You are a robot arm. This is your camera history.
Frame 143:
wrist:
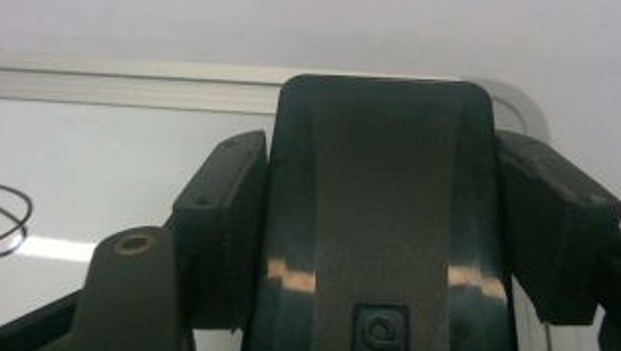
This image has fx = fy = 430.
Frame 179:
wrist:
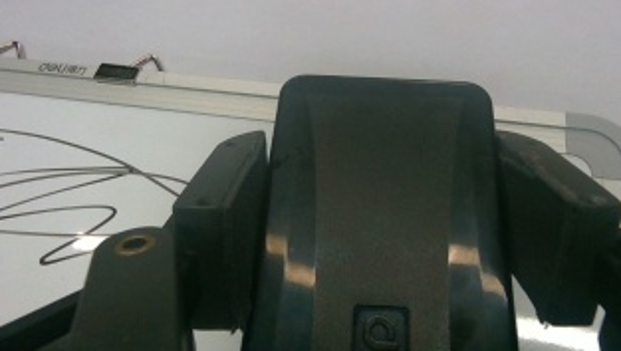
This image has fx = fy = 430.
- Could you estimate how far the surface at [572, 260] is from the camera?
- 6.7 centimeters
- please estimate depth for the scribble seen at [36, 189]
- 16.7 centimeters
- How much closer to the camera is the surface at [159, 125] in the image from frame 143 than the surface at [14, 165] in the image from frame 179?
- 3.6 centimeters
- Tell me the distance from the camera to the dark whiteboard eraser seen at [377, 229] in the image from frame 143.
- 7.8 centimeters
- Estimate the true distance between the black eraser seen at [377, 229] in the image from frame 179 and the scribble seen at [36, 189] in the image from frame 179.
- 14.4 centimeters
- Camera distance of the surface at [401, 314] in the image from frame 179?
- 7.0 centimeters
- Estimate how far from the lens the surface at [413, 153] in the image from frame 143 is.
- 8.5 centimeters
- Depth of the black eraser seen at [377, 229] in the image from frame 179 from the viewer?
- 7.8 centimeters
